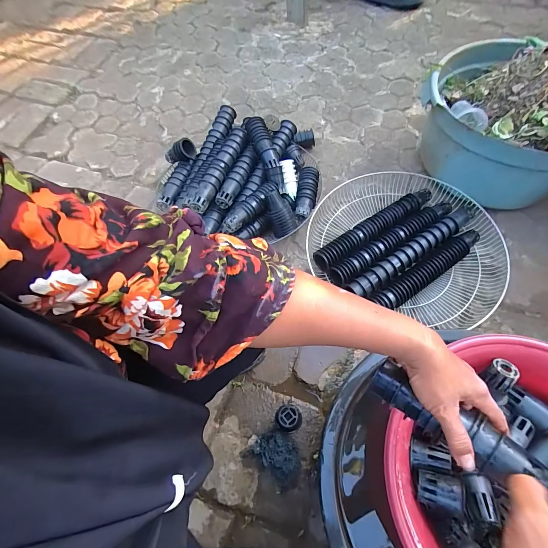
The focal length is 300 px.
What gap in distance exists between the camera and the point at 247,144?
2.592 ft

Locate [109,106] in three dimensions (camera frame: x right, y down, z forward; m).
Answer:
(-0.596, -0.609, 1.133)

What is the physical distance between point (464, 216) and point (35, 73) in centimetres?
165.2

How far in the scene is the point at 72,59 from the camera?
4.202 feet

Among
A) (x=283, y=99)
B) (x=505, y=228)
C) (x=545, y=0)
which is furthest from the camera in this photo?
(x=545, y=0)

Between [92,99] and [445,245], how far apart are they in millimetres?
1301

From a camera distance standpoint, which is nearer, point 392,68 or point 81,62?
point 392,68

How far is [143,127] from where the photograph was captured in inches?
41.68

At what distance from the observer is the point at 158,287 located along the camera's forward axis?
0.686 feet

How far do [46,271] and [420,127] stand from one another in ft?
3.38

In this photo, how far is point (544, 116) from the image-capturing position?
603 mm

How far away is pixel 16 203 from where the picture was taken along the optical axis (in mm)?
163

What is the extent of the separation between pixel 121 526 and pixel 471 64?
1.07 meters

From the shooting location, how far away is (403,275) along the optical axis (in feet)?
2.19

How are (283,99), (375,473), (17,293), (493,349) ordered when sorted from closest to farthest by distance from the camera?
(17,293) → (493,349) → (375,473) → (283,99)

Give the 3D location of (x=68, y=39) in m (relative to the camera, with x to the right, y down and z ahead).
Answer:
(-0.890, -1.016, 1.360)

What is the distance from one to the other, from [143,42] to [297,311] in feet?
5.04

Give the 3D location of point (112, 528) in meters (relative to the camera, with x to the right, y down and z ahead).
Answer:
(-0.101, 0.161, 0.197)

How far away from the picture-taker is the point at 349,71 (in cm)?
107.2

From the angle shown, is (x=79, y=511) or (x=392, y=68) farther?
(x=392, y=68)

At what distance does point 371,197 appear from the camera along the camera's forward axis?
2.654ft

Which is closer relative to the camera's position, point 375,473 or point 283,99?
point 375,473

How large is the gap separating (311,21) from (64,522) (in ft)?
5.13
